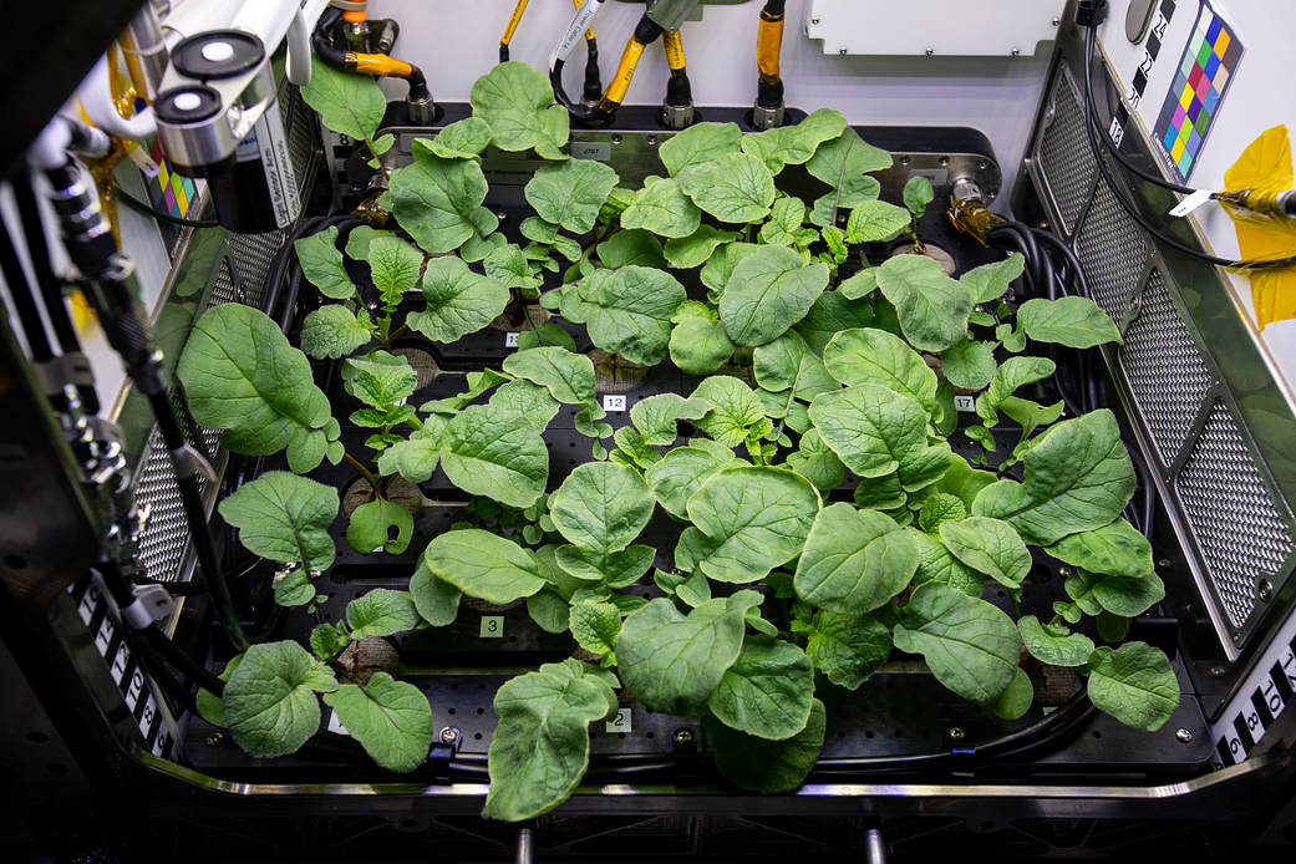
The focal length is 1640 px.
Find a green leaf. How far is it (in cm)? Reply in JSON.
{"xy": [254, 387], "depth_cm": 78.8}
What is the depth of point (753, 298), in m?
0.852
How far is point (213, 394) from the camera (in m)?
0.777
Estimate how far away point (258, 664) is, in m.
0.718
